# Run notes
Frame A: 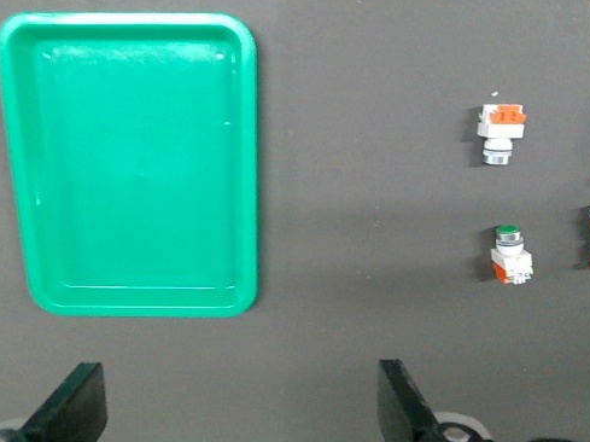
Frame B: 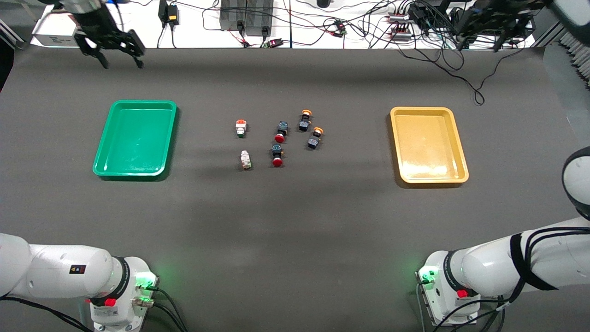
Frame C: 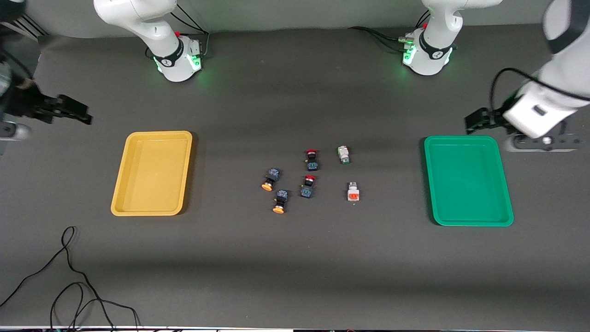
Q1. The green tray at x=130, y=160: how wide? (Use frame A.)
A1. Roughly 10.5 inches.

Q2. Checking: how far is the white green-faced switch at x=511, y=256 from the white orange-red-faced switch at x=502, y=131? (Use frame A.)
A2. About 5.6 inches, straight-line.

